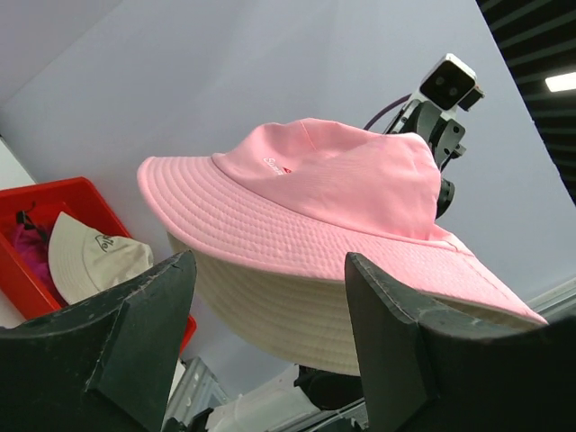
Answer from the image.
Q1. Which is nearest the camera out of the surface at (517, 65) and the surface at (117, 155)? Answer in a sentence.
A1. It looks like the surface at (117, 155) is nearer.

Q2. Which is nearest the camera out of the surface at (398, 416) and the surface at (513, 24)? Answer in a sentence.
A2. It looks like the surface at (398, 416) is nearer.

Q3. Which is nearest the camera out of the surface at (15, 60) and the surface at (241, 397)? Answer in a sentence.
A3. It looks like the surface at (241, 397) is nearer.

Q4. Give the depth of the surface at (574, 109) relative to the camera. Tell me briefly.
A4. Around 231.6 centimeters.

Q5. Find the distance between the surface at (15, 60) and the surface at (398, 416). Tell me briefly.
A5. 91.7 centimeters

